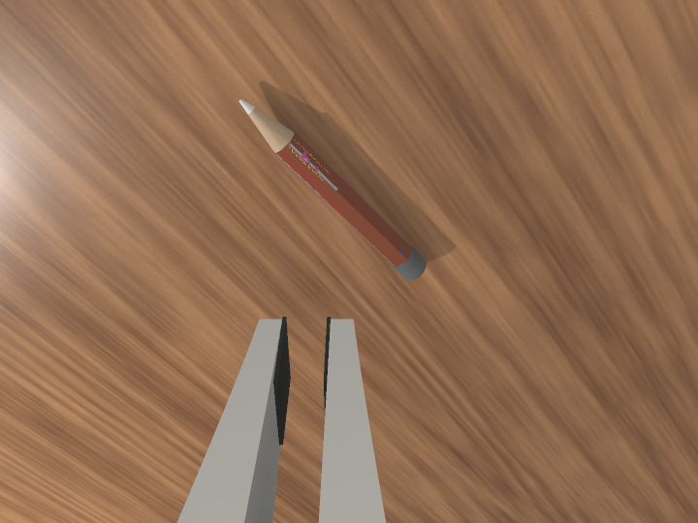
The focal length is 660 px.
> What is the distance between the camera and the pencil located at [338, 194] (metres)? Digits only.
0.219
> What is the distance between the camera and the surface at [592, 376] (metres)? Digits only.
0.281
> What is the distance between the camera and the surface at [29, 466] (metres)? Digits only.
0.338
> What is the distance between the camera and the surface at [107, 381] (metres)? Digits only.
0.296
> What is the distance between the camera and the surface at [325, 299] (metres)? Digits only.
0.261
> What is the distance between the camera and the surface at [149, 394] (metres)? Digits only.
0.300
> Is the camera closer to the surface at [506, 499] than to the surface at [407, 156]? (Y/N)
N
